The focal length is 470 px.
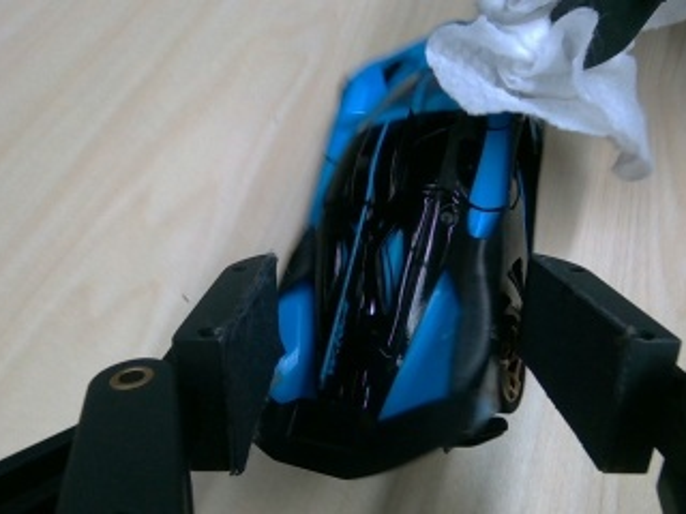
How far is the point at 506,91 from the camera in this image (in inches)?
3.84

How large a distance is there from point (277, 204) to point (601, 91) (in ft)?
0.349

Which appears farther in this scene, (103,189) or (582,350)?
(103,189)

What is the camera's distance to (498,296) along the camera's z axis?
90mm

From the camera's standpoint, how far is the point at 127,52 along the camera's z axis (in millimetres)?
202

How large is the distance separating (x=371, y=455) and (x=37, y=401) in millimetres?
104

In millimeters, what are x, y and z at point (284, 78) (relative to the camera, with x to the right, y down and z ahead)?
(-24, -75, 194)

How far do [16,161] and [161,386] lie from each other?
0.162m

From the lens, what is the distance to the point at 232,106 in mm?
188

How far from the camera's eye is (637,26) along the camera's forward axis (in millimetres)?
111

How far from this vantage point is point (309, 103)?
188 mm

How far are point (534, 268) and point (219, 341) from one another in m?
0.061

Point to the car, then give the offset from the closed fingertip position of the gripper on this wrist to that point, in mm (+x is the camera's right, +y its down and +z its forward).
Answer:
(410, 290), offset (2, 1, -1)

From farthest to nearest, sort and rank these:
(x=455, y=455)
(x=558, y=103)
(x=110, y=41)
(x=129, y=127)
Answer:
(x=110, y=41) → (x=129, y=127) → (x=455, y=455) → (x=558, y=103)

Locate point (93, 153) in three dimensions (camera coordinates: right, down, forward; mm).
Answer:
(-95, -40, 180)

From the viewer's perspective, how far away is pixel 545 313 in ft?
0.286

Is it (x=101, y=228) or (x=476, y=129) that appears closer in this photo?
(x=476, y=129)

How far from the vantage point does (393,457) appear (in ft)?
0.349
